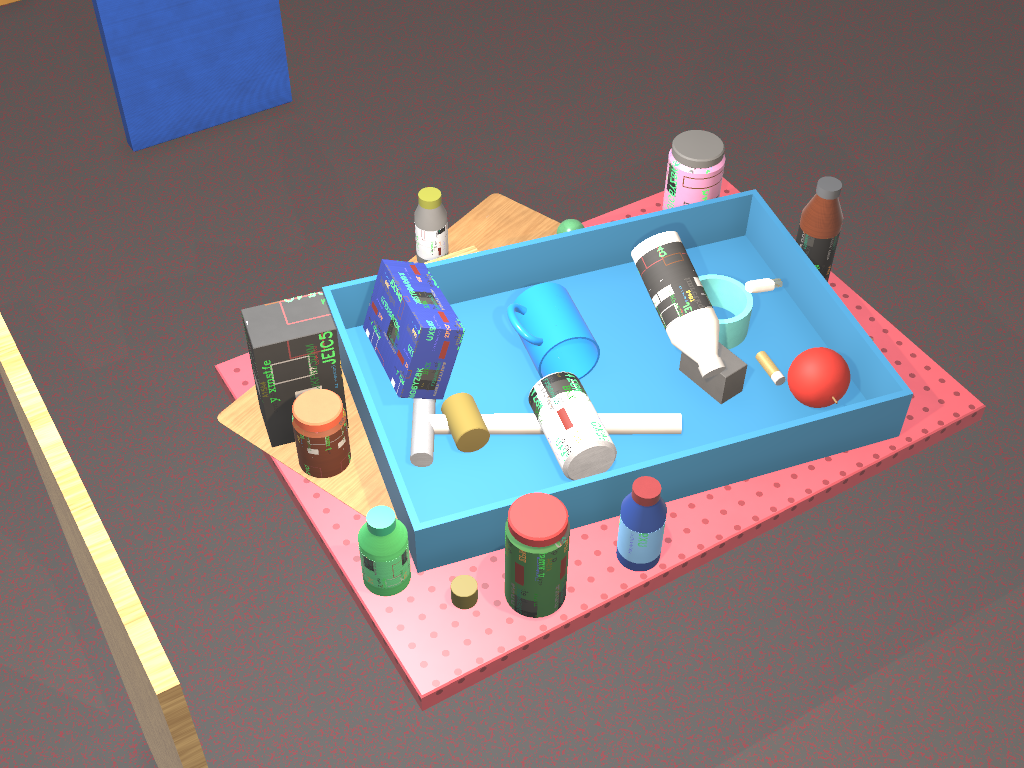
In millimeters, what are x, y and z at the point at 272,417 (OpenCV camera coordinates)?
(-276, 39, 1511)

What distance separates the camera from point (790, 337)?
167.7 centimetres

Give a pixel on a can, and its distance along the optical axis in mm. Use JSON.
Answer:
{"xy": [572, 426], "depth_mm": 1484}

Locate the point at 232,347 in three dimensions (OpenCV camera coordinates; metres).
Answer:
(-0.583, -0.076, 2.734)

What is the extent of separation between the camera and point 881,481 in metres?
2.500

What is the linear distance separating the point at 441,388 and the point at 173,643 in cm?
96.0

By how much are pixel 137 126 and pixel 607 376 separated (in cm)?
193.0

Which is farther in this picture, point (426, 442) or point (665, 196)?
point (665, 196)

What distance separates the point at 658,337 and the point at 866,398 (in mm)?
268

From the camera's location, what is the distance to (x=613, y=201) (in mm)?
3077

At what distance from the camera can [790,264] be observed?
5.603 feet

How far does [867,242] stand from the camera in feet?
9.784

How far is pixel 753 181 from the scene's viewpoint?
313.3 cm

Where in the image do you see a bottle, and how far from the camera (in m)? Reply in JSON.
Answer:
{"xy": [821, 225], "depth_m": 1.650}

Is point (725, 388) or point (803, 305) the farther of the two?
point (803, 305)

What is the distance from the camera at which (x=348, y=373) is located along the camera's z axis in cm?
158.4

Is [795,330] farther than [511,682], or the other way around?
[511,682]

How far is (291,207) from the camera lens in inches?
120.16

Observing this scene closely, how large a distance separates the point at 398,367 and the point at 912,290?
1684 millimetres
